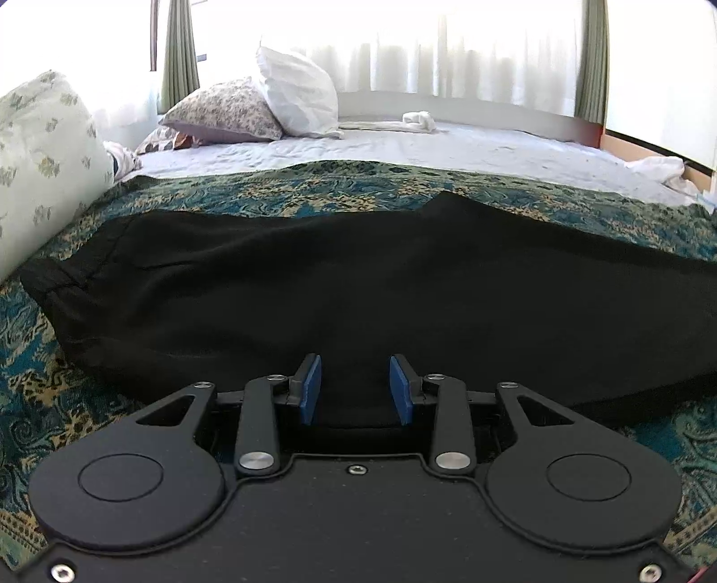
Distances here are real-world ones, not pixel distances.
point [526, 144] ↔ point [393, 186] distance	90.8 centimeters
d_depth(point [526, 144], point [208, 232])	80.6 centimeters
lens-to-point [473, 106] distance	144.5 centimeters
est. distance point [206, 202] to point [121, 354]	32.9 centimeters
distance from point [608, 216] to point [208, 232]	56.7 centimeters
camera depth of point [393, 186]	46.7 centimeters
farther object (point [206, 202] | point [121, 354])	Point [206, 202]
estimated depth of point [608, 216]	42.8 centimeters
